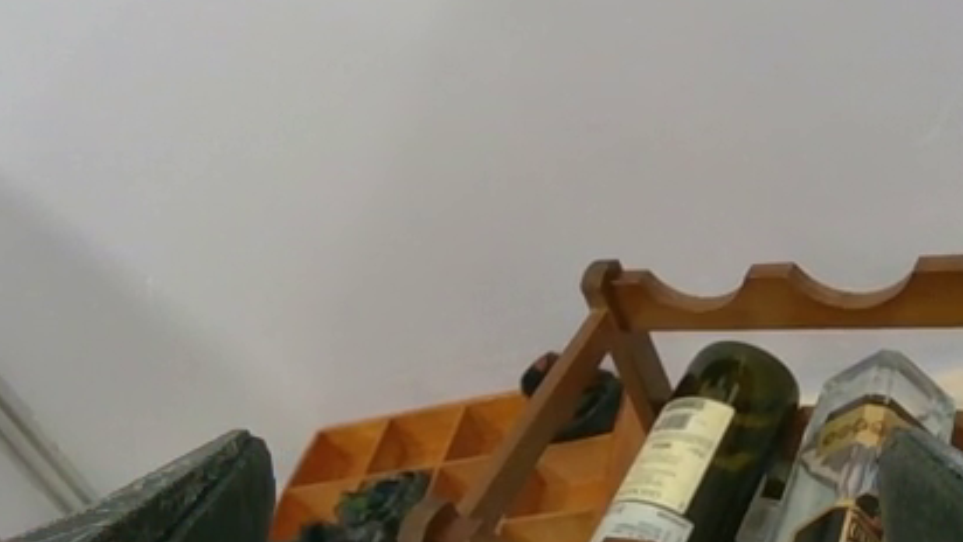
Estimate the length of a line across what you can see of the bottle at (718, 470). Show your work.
Actual span ≈ 7.0 cm
Endpoints: (646, 439), (757, 488)
Apparent span = √((757 − 646)² + (488 − 439)²) = 121 px
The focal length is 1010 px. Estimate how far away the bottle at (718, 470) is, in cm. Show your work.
Distance from the camera = focal length × actual span ÷ apparent span = 1010 × 7.0 ÷ 121 = 58.4 cm
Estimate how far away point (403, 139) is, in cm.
82.8
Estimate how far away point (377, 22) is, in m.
0.774
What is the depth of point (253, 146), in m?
0.853
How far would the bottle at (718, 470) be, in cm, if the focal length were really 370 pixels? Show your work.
Distance from the camera = focal length × actual span ÷ apparent span = 370 × 7.0 ÷ 121 = 21.4 cm
